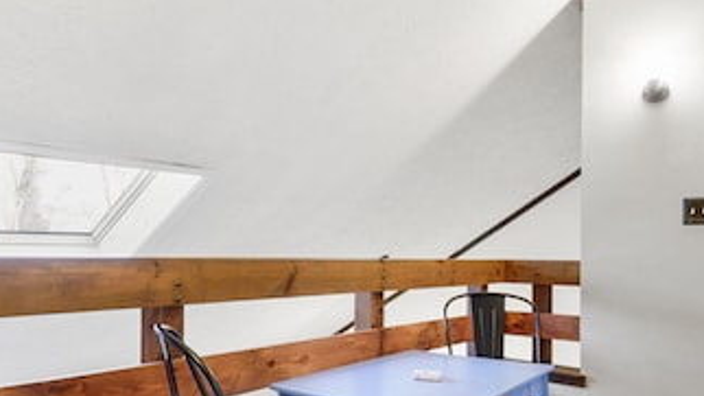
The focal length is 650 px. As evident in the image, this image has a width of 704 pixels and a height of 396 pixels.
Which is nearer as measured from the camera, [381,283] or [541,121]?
[381,283]

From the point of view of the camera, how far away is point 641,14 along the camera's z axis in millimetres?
3149

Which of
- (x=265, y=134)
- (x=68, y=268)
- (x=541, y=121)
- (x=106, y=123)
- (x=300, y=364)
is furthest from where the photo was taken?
(x=541, y=121)

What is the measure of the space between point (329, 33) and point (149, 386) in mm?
1719

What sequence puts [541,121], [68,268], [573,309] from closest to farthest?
1. [68,268]
2. [541,121]
3. [573,309]

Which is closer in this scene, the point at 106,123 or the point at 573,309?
the point at 106,123

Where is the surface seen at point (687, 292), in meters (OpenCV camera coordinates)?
(1.48, 0.42, 2.90)

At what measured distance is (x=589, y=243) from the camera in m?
3.16

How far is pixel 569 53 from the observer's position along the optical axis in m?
3.98

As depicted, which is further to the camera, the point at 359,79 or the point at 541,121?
the point at 541,121

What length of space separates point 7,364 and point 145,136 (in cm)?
171

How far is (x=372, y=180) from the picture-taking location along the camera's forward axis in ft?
13.1

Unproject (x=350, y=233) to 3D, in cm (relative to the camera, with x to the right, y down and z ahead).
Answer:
(-1, 25, 442)

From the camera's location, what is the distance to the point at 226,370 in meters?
1.86

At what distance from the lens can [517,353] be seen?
5.53m

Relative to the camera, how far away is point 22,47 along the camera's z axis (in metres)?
2.16

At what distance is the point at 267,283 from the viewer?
200 centimetres

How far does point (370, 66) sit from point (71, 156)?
1.40 m

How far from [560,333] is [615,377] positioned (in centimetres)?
31

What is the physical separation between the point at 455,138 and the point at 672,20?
1406mm

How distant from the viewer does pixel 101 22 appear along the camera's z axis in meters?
2.24

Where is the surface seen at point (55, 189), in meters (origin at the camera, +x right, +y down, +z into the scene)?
(-1.54, -0.04, 3.33)

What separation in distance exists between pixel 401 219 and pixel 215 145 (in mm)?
1945
